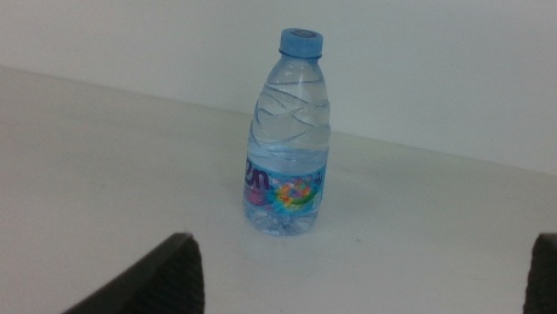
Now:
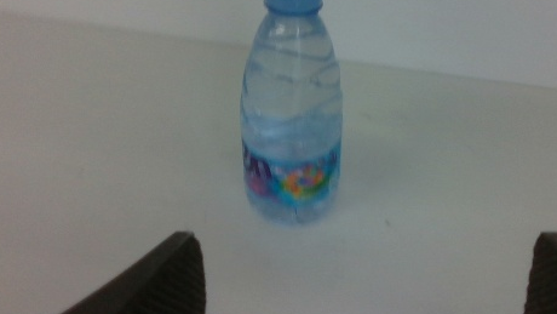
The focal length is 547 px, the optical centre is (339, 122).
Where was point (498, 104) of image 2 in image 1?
[455, 171]
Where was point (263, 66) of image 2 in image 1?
[272, 96]
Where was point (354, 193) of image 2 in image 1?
[331, 220]
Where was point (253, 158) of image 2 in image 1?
[256, 170]
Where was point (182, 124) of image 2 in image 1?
[190, 160]
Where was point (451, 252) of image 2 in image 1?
[408, 266]
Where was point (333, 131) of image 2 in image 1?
[320, 155]
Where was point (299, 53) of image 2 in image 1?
[301, 88]
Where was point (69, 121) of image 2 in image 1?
[95, 150]
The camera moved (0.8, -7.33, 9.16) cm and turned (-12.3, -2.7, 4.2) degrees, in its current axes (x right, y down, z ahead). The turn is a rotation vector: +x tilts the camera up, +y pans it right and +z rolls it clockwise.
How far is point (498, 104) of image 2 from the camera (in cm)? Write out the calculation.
Match in image 1: (455, 171)
Lens distortion: small
Without the rotation = (455, 171) rotated by (12.3, 2.7, -4.2) degrees = (482, 43)
Parallax in y = 43 - 104 = -61 px
Pixels from centre = 43 - 122 = -79 px
Depth = (focal length * move down - pixels from centre * move ahead) / parallax = (547 * (-7.33) - (-79) * 9.16) / (-61) = (-4009.51 - (-723.64)) / (-61) = -3285.87 / (-61) = 53.9 cm
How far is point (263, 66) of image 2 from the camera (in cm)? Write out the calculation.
Match in image 1: (272, 96)
Lens distortion: small
Without the rotation = (272, 96) rotated by (12.3, 2.7, -4.2) degrees = (290, -20)
Parallax in y = -20 - 66 = -86 px
Pixels from centre = -20 - 122 = -142 px
Depth = (focal length * move down - pixels from centre * move ahead) / parallax = (547 * (-7.33) - (-142) * 9.16) / (-86) = (-4009.51 - (-1300.72)) / (-86) = -2708.79 / (-86) = 31.5 cm
